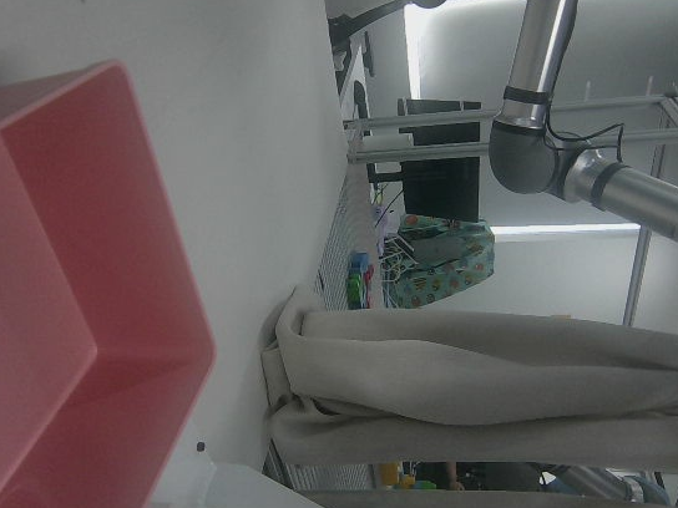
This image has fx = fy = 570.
Prompt: Looking at this photo, what's the depth of the point at [24, 325]?
Response: 15.4 inches

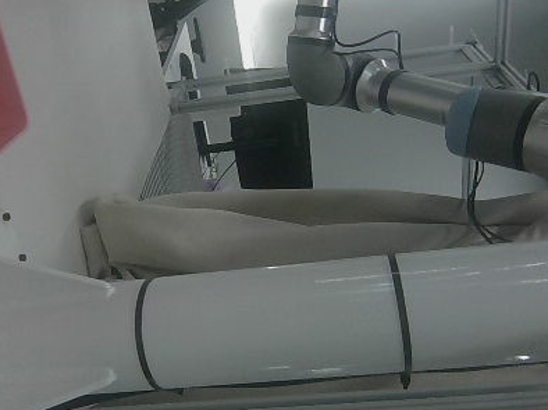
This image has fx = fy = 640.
Prompt: Looking at this photo, what's the depth of the point at [178, 174]?
Response: 73.1 inches

